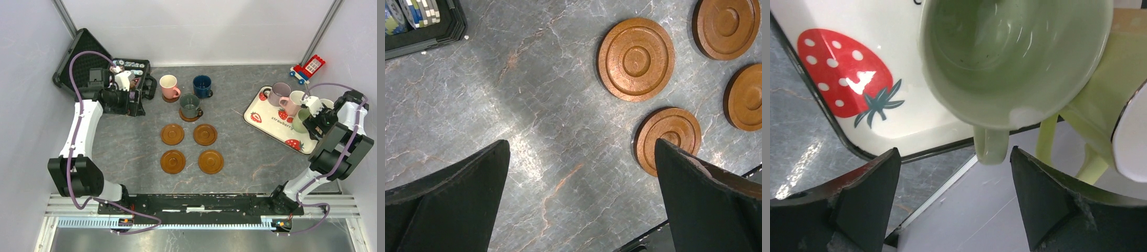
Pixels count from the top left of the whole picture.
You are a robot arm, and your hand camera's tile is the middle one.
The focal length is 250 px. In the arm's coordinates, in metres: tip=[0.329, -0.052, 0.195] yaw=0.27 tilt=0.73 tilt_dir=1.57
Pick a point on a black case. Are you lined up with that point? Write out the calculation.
Black case: at (391, 41)
Going straight down, the gripper lands at: (549, 101)
Gap right in the image ≈ -0.147 m
Gap up in the image ≈ 0.069 m
Image right, in the arm's axes = (cos(yaw), sin(yaw)) = (cos(0.27), sin(0.27)) = (0.964, 0.267)
Image up, in the arm's axes = (-sin(yaw), cos(yaw)) = (-0.267, 0.964)
Move = gap right × image right + gap up × image up = -0.147 × (0.964, 0.267) + 0.069 × (-0.267, 0.964) = (-0.160, 0.027) m
Goal = tip + move = (0.329, -0.052) + (-0.160, 0.027) = (0.169, -0.025) m
Length of the move = √((-0.160)² + 0.027²) = 0.162 m
Lined up (within 0.02 m)? 0.162 ≥ 0.02, so no
